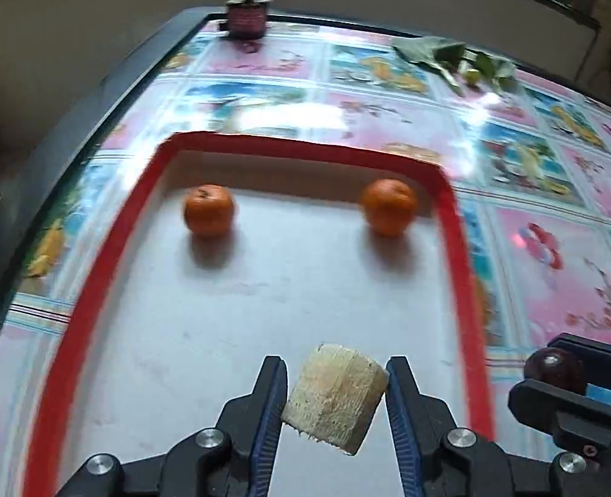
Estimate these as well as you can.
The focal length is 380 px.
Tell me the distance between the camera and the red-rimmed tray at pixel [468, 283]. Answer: 19.6 cm
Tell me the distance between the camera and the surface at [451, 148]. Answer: 33.1 cm
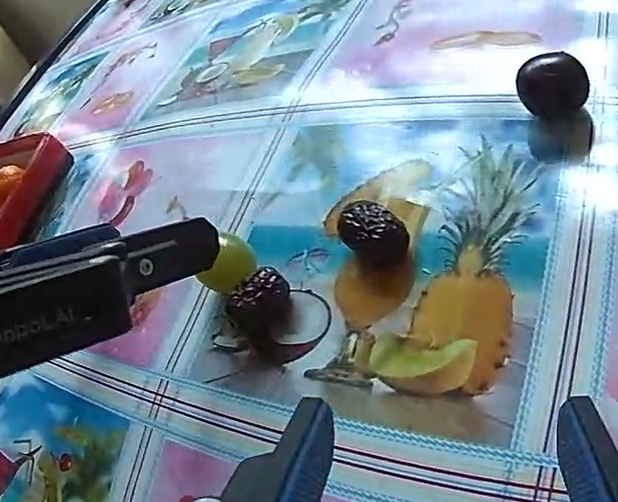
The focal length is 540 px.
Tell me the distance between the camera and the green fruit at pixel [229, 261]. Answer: 20.1 cm
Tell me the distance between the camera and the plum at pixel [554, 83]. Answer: 17.4 cm
